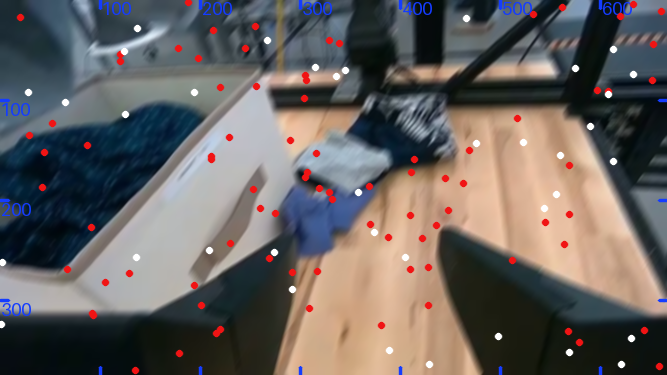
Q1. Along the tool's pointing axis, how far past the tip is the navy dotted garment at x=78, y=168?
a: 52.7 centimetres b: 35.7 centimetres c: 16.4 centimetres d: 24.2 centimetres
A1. d

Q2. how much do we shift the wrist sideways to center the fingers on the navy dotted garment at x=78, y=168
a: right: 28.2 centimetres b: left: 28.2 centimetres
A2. b

